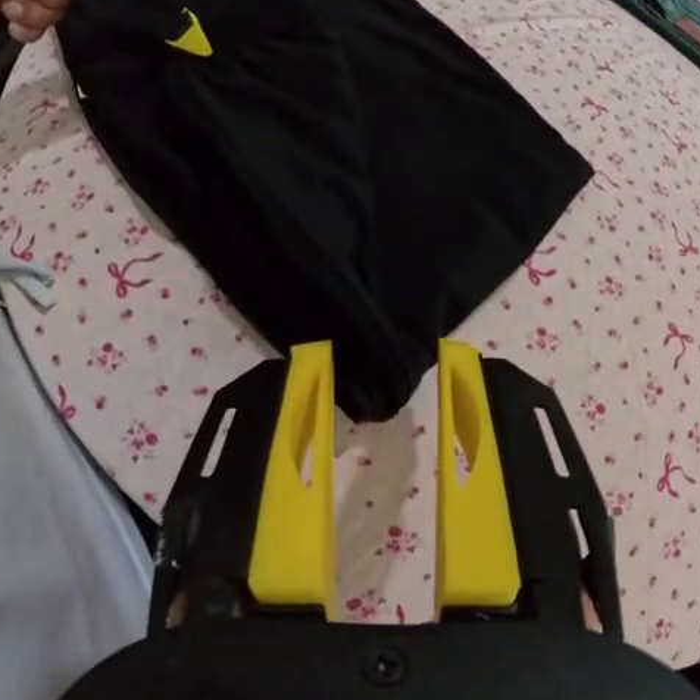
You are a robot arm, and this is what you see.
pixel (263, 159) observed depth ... 22.5 centimeters.
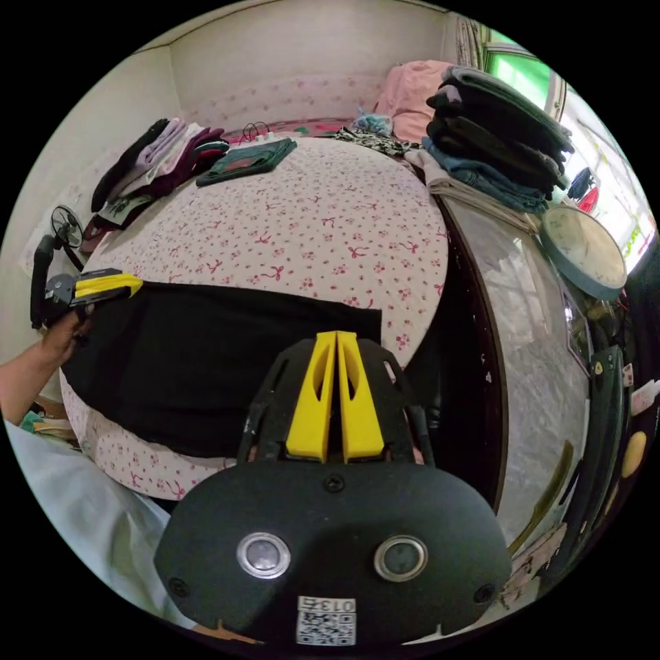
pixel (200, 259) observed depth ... 27.3 centimeters.
